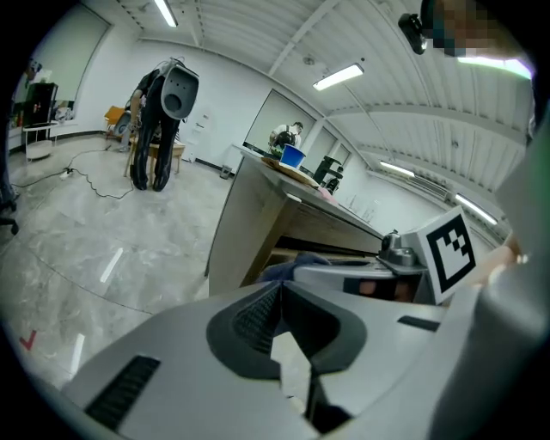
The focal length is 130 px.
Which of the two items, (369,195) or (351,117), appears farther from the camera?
(369,195)

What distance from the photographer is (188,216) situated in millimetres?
1134

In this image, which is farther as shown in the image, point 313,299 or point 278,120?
point 278,120

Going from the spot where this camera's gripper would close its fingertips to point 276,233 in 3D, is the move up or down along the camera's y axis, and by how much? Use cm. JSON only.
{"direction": "up", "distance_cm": 3.7}

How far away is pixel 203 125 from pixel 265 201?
135.21 inches

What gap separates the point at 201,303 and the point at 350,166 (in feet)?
17.693

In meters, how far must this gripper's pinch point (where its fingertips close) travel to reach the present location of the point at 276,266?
0.048

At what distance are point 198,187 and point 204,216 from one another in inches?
30.92

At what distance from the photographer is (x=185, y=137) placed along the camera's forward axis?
2.338 meters

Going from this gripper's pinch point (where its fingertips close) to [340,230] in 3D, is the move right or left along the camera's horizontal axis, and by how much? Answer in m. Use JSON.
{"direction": "right", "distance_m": 0.105}

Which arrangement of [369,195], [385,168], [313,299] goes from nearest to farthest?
[313,299] → [385,168] → [369,195]

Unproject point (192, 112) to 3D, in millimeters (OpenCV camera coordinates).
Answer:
(-1916, -2437, 2110)

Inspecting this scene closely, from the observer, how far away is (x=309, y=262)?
0.154 m

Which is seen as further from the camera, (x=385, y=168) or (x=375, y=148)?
(x=385, y=168)

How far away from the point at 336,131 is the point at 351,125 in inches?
24.28

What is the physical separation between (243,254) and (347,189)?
541.7cm

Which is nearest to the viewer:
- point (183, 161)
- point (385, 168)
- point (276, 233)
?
point (276, 233)

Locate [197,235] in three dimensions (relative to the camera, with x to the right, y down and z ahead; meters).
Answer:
(-0.675, 0.127, 0.995)

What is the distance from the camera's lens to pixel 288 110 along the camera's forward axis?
9.708 feet

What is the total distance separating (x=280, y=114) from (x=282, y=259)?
4034 millimetres

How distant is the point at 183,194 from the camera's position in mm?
1394

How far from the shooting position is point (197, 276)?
701mm

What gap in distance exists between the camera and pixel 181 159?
2.489m

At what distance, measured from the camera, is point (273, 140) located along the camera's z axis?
1.888 meters

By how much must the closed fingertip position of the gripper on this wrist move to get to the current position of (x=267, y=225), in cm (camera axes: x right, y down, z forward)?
(-2.0, -4.6, 5.6)

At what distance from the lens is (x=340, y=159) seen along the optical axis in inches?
161.96

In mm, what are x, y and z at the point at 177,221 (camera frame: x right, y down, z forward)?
(-888, 11, 995)
